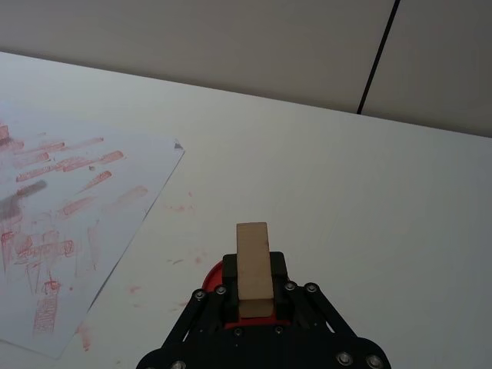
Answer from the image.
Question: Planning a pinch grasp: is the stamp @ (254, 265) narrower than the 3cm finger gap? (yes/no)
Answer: yes

